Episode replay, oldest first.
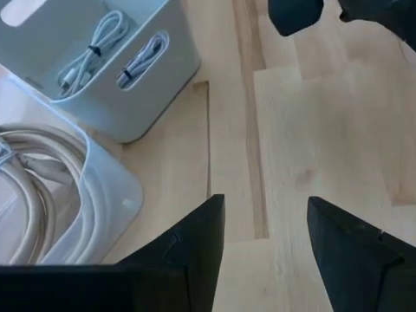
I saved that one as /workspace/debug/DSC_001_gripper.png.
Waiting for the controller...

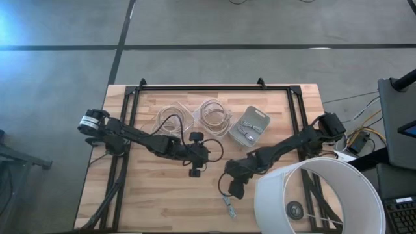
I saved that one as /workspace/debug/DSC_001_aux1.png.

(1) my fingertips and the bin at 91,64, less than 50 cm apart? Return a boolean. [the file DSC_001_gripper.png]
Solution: True
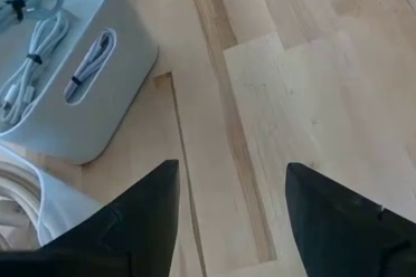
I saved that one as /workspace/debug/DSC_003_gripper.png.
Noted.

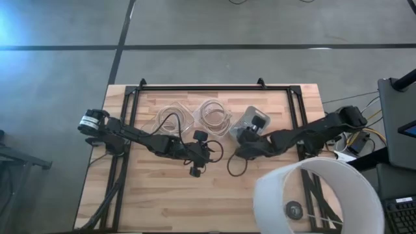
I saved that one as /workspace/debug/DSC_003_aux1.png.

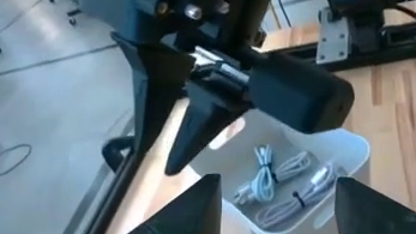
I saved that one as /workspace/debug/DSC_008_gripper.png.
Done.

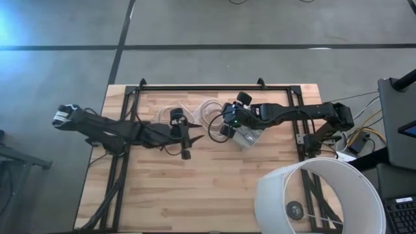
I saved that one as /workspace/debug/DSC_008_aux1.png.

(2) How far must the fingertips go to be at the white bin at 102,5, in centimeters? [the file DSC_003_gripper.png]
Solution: It measures 16.9 cm.
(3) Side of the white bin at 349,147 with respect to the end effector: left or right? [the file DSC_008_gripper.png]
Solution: Easy: right.
